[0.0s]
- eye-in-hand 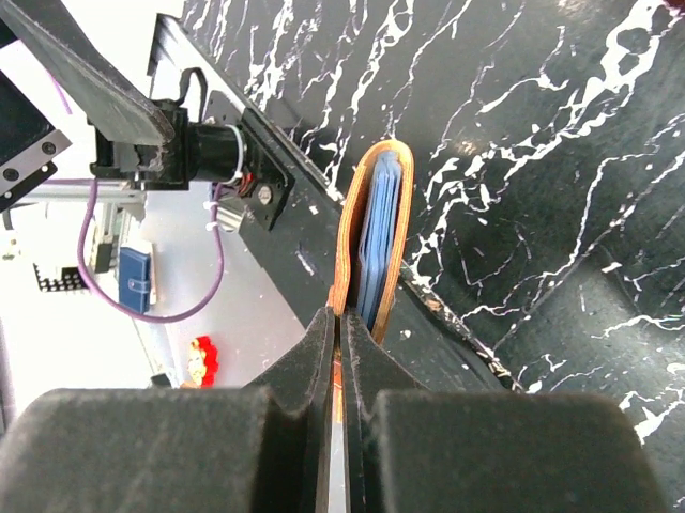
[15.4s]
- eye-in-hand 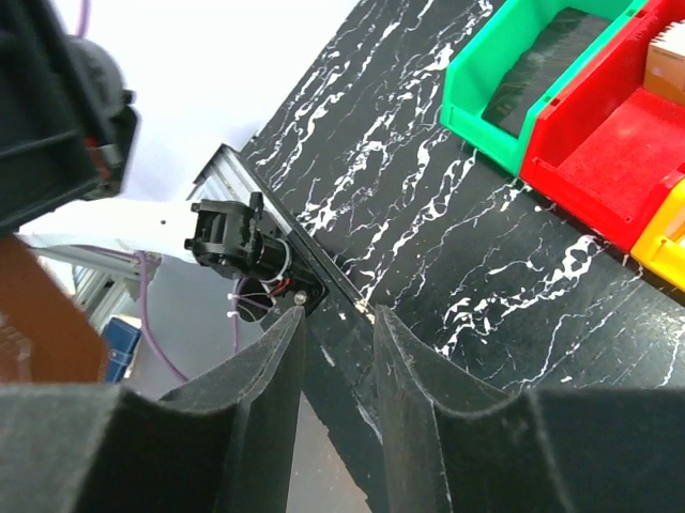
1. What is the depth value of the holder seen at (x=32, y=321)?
146 millimeters.
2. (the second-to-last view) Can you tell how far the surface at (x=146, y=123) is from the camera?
153 millimeters.
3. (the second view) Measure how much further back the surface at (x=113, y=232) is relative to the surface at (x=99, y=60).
232 millimeters.
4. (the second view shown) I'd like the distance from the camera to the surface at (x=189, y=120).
723 millimeters.
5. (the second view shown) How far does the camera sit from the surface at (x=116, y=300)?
872 millimeters.
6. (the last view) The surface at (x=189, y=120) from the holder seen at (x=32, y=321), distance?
654 millimeters.
